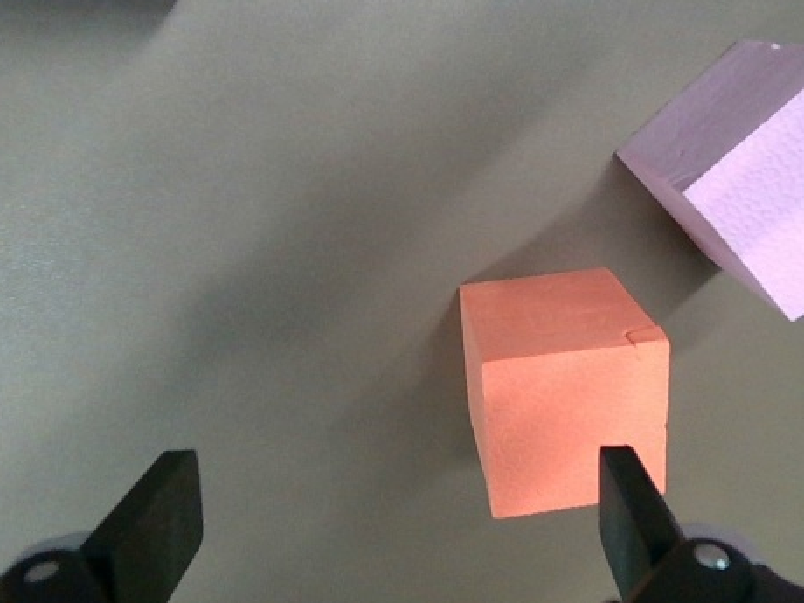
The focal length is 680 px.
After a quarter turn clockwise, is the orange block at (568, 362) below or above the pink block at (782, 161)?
above

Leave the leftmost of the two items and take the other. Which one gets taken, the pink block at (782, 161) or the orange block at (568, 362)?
the pink block

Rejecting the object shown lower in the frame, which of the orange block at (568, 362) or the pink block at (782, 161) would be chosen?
the pink block

